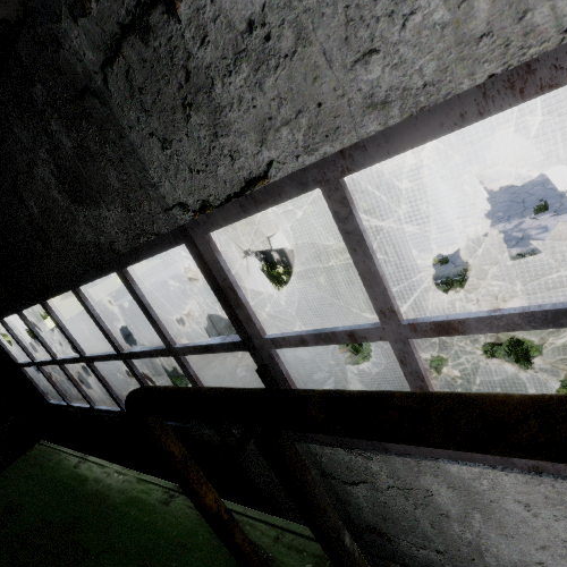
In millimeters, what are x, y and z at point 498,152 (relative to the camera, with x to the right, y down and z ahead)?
(12134, -7440, 20209)

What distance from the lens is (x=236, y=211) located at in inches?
105

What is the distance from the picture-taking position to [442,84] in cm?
160

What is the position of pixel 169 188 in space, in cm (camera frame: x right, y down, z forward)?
(-89, -75, 284)

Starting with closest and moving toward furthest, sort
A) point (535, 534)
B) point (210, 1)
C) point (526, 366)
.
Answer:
point (210, 1)
point (535, 534)
point (526, 366)

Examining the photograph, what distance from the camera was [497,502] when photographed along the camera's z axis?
279 centimetres

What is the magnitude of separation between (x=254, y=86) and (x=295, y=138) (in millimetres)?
369

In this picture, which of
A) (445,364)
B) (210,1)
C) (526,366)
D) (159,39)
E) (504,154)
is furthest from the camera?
(504,154)

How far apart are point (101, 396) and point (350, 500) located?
13.2 meters

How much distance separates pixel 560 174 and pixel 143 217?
16709mm

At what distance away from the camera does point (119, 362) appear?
1497cm

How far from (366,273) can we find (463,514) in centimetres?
233

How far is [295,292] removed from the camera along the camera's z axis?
1565 cm

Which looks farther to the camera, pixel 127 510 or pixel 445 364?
pixel 445 364

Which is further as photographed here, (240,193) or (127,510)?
(127,510)

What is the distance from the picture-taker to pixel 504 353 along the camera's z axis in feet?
23.9

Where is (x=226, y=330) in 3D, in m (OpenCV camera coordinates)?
(-2.30, 1.85, 14.60)

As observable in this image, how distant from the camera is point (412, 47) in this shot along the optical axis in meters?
1.59

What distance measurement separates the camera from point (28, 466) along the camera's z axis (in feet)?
17.8

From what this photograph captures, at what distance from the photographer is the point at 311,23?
1743mm

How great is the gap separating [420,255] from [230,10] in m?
12.7

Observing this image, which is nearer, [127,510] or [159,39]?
[159,39]

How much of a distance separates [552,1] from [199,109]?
72.6 inches
